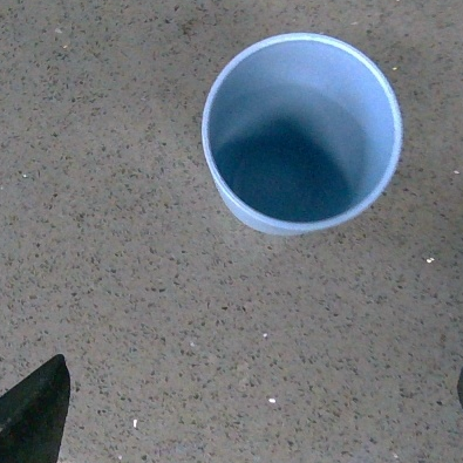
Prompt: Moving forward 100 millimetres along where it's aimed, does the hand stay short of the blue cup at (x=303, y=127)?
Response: Yes

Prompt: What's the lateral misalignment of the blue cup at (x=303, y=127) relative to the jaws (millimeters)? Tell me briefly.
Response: Maybe 40 millimetres right.

